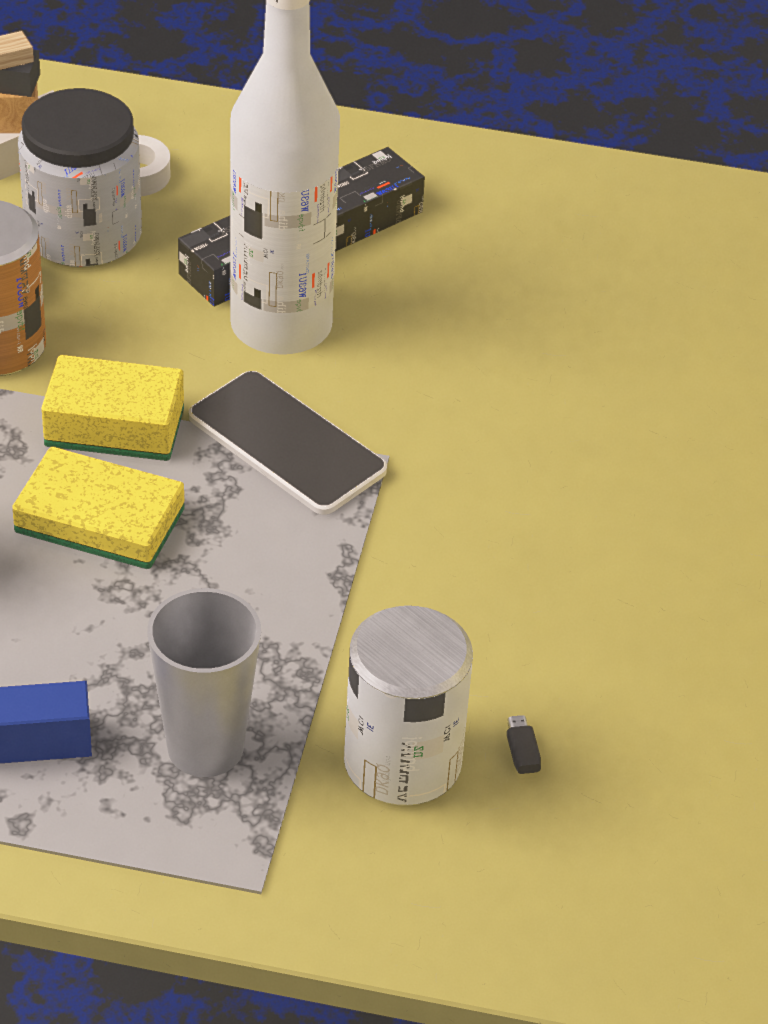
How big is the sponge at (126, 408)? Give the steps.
Real size ≈ 9.6 cm
Edge pixels: (44, 399), (181, 415)
Size in the image = √((181 − 44)² + (415 − 399)²) = 138 px
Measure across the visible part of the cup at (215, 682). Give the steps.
Real size ≈ 5.8 cm
Edge pixels: (156, 682), (253, 682)
Size in the image = 253 − 156 = 97 px
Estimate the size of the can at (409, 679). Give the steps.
Real size ≈ 12.5 cm
Edge pixels: (403, 804), (413, 606)
Size in the image = √((413 − 403)² + (804 − 606)²) = 198 px
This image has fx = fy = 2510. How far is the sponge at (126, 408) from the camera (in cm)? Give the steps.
Depth = focal length × real size ÷ size in the image = 2510 × 9.6 ÷ 138 = 174.6 cm
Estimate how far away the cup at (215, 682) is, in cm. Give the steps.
Depth = focal length × real size ÷ size in the image = 2510 × 5.8 ÷ 97 = 150.1 cm
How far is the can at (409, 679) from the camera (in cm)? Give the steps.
Depth = focal length × real size ÷ size in the image = 2510 × 12.5 ÷ 198 = 158.5 cm
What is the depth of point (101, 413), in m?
1.73
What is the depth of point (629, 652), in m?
1.65
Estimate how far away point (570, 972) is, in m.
1.47
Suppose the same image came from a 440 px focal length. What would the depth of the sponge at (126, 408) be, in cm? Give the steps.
Depth = focal length × real size ÷ size in the image = 440 × 9.6 ÷ 138 = 30.6 cm
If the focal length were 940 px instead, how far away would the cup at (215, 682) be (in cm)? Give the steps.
Depth = focal length × real size ÷ size in the image = 940 × 5.8 ÷ 97 = 56.2 cm
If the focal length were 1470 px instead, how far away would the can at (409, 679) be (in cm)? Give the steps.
Depth = focal length × real size ÷ size in the image = 1470 × 12.5 ÷ 198 = 92.8 cm
